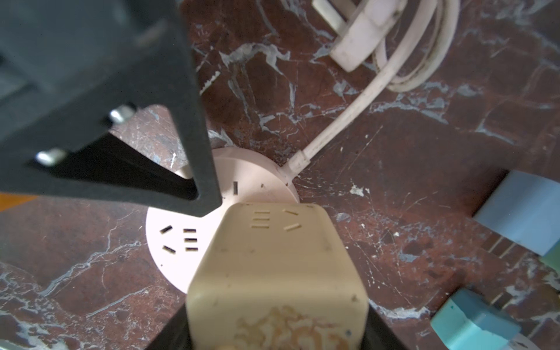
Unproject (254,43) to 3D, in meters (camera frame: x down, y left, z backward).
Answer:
(-0.075, 0.012, -0.119)

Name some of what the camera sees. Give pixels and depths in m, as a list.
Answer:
- black wedge (194, 145): 0.071 m
- cream cube plug (273, 273): 0.059 m

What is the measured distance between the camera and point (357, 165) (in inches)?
5.64

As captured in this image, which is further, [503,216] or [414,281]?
[414,281]

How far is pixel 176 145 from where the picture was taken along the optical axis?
0.136m

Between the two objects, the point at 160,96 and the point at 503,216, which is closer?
the point at 160,96

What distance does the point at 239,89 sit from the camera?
0.415 ft

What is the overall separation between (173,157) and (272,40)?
9.6 cm

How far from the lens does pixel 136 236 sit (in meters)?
0.156

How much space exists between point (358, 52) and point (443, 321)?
0.226m

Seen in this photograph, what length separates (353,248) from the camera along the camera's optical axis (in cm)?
16.4

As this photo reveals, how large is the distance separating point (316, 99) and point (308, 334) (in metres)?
0.116

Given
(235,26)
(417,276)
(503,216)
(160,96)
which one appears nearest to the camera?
(160,96)

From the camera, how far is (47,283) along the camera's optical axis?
16.7 cm

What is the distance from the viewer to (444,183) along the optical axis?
0.490 feet

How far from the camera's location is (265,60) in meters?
0.122

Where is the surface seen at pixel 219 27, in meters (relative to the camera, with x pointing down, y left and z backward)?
(-0.082, 0.032, -0.116)

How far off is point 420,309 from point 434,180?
0.122 meters
